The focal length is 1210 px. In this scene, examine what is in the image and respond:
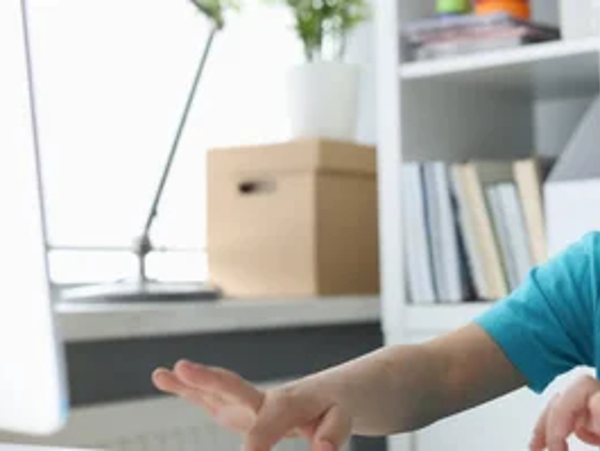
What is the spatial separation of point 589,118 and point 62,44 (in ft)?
3.06

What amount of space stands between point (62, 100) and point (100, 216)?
0.72 feet

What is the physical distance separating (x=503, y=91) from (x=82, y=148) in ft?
2.50

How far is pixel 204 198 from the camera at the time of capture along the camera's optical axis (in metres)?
2.32

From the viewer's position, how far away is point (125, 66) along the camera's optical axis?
2.28 m

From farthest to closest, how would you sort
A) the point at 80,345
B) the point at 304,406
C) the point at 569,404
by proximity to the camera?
the point at 80,345 > the point at 304,406 > the point at 569,404

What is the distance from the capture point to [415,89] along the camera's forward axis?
2.10m

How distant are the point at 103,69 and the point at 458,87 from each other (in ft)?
2.10

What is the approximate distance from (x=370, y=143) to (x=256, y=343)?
1.54 feet

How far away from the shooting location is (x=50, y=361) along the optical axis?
0.62 m

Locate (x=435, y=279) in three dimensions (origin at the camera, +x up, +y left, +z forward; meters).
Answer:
(-0.09, -0.23, 2.03)

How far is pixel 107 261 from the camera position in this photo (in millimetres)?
2294

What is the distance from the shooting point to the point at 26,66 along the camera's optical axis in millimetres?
596

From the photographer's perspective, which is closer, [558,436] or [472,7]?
[558,436]

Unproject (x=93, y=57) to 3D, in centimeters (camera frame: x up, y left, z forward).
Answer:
(30, 37, 223)

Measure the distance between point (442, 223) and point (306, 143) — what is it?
266mm

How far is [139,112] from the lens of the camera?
7.52ft

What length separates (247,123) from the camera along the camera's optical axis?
2472 millimetres

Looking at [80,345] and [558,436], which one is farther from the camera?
[80,345]

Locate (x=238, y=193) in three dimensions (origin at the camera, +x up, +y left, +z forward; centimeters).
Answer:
(6, 11, 217)

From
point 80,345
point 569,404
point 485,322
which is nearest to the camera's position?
point 569,404

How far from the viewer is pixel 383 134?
82.7 inches

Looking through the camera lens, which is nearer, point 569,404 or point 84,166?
point 569,404
